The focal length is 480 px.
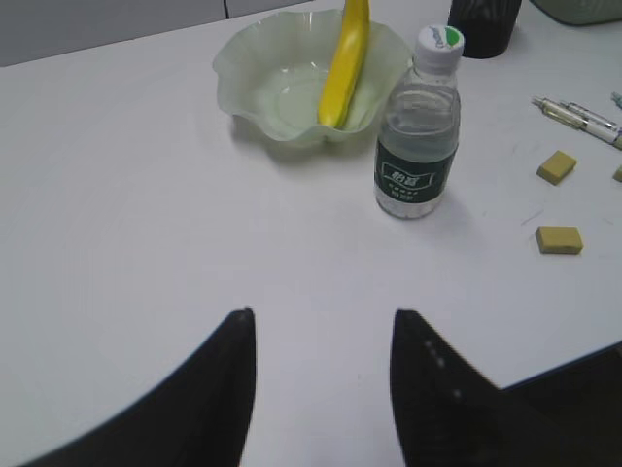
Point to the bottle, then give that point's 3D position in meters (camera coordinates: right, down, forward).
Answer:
(418, 145), at (0.082, -0.054, 0.366)

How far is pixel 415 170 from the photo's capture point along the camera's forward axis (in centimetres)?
38.5

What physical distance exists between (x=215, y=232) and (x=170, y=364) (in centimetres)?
12.4

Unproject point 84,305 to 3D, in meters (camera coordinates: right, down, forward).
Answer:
(-0.186, 0.074, 0.395)

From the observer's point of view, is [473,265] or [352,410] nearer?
[352,410]

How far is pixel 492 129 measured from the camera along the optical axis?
0.51 metres

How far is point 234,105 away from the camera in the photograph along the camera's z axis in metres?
0.49

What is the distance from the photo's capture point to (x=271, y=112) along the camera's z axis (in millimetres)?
535

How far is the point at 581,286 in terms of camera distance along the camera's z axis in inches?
15.35

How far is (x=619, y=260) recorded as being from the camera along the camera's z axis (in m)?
0.40

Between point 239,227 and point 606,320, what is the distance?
1.014 ft

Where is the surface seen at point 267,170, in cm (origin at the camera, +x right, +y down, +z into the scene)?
(-4.4, -4.6, 48.3)

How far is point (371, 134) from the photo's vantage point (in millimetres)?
508

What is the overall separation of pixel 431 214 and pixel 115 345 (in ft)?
0.95

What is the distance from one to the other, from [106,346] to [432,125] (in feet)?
0.98

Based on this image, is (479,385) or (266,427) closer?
(479,385)

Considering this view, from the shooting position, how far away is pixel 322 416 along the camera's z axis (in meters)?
0.33

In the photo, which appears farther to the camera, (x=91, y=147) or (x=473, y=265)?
(x=91, y=147)
